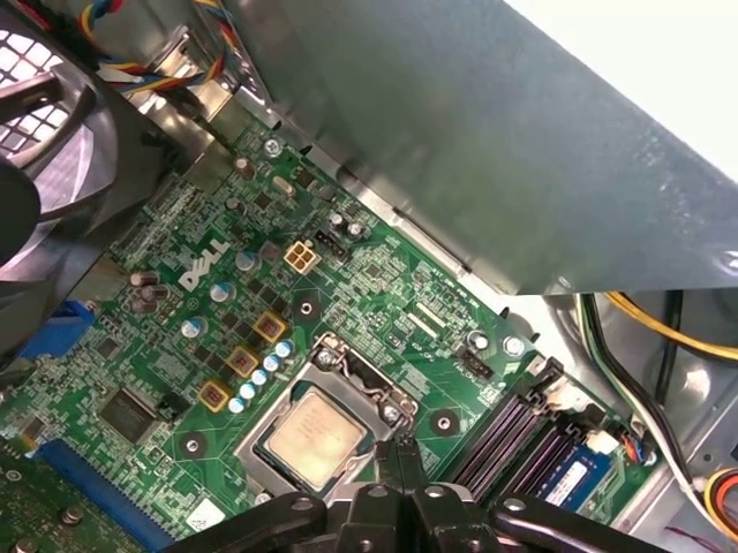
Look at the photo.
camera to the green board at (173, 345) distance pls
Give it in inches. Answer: about 7.6 inches
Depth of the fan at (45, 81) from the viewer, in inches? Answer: about 4.7 inches
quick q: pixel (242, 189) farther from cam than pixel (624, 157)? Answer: yes
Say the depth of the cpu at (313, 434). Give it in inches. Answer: about 7.3 inches
